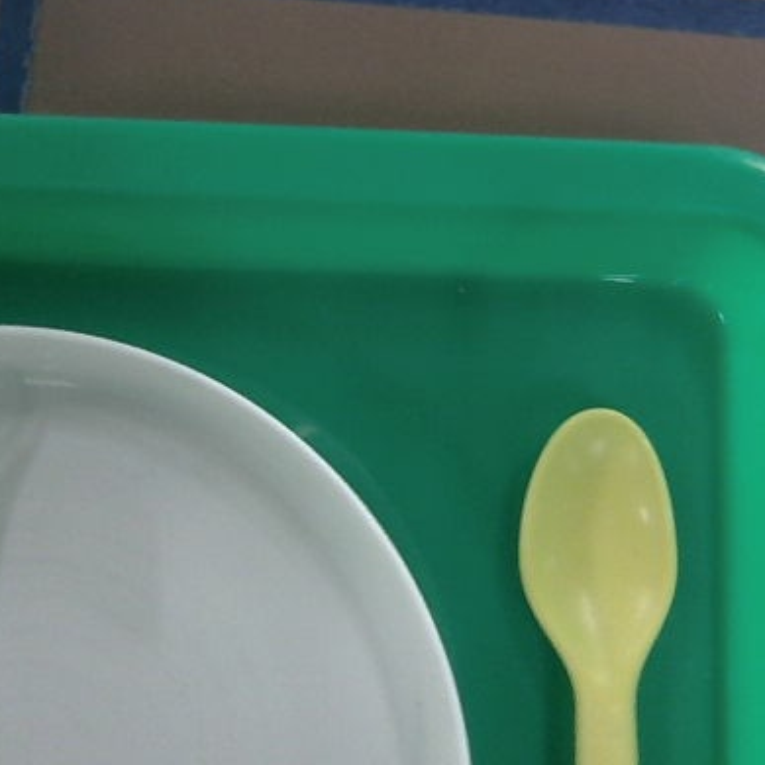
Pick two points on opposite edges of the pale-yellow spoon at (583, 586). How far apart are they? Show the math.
Physical span ≈ 3.3 cm
Opposite edges: (524, 586), (673, 586)
Apparent span = 673 − 524 = 149 px
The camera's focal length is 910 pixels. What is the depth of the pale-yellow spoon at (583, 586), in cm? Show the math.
Distance = focal length × physical span ÷ apparent span = 910 × 3.3 ÷ 149 = 20.2 cm
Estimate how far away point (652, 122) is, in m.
0.22
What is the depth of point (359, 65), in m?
0.22
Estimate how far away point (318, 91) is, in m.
0.22
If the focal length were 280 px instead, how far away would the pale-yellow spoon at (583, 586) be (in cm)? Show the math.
Distance = focal length × physical span ÷ apparent span = 280 × 3.3 ÷ 149 = 6.2 cm
